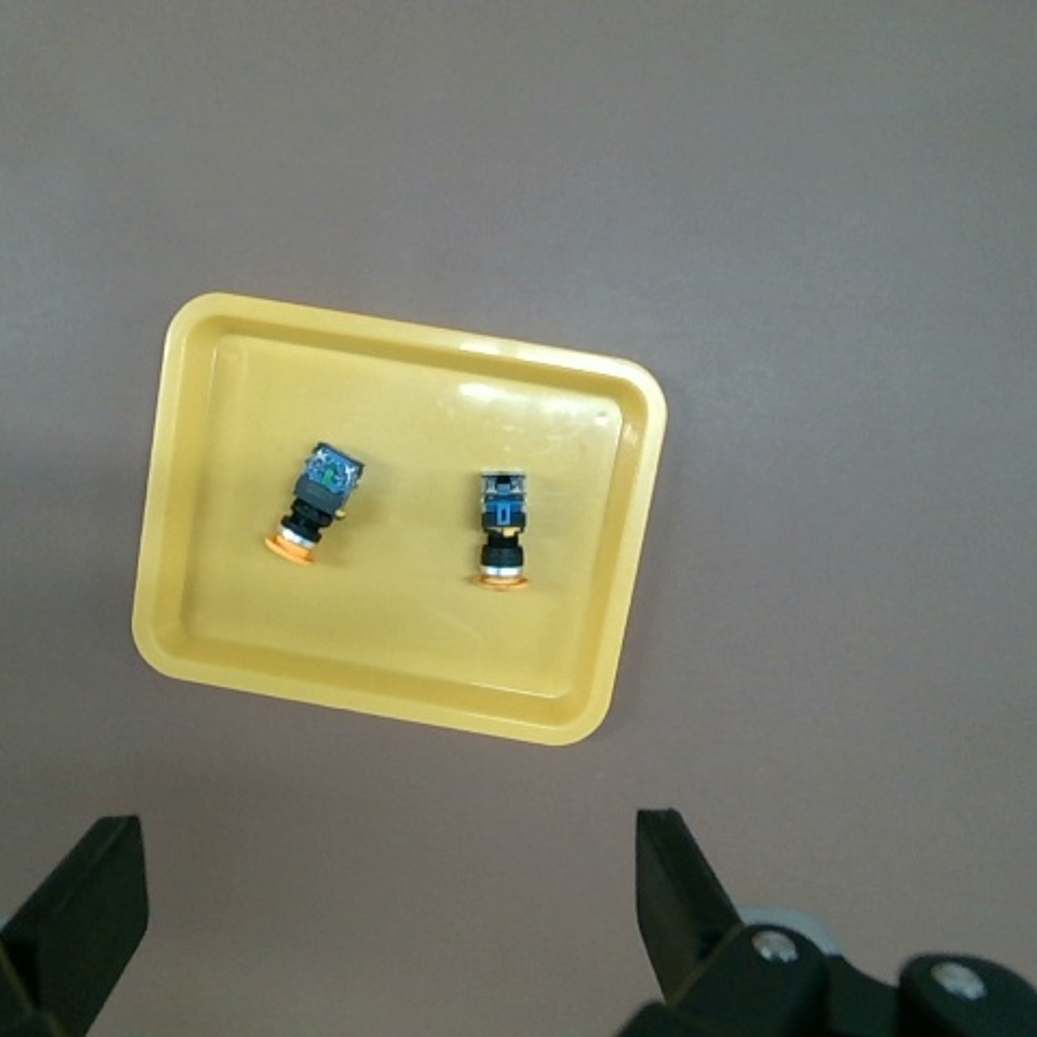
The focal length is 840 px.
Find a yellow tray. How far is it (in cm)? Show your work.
Position in the image: (385, 627)
Edges: (150, 477), (635, 560)
Apparent size = √((635 − 150)² + (560 − 477)²) = 492 px
Real size ≈ 33.0 cm
Depth = focal length × real size / apparent size = 840 × 33.0 / 492 = 56.3 cm
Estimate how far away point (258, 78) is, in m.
0.553
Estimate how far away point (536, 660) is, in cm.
59.0
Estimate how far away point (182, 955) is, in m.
0.631
